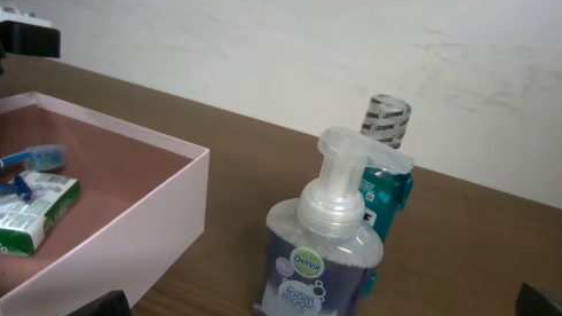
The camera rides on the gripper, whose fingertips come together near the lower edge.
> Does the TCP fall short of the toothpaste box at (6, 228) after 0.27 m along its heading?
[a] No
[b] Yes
[a] No
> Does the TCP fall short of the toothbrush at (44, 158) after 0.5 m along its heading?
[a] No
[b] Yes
[a] No
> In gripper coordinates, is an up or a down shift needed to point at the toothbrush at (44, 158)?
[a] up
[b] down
[b] down
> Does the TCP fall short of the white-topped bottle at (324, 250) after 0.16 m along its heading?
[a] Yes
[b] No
[b] No
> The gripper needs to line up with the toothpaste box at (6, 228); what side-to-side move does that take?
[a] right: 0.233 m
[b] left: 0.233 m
[b] left: 0.233 m
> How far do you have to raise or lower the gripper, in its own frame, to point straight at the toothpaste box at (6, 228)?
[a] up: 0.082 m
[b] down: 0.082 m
[b] down: 0.082 m
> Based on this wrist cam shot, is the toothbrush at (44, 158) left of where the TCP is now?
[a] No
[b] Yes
[b] Yes
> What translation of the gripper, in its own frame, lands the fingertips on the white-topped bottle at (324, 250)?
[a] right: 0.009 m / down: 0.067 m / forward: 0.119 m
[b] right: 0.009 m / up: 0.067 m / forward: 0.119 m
[a] right: 0.009 m / down: 0.067 m / forward: 0.119 m
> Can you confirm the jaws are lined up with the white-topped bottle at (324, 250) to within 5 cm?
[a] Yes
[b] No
[b] No
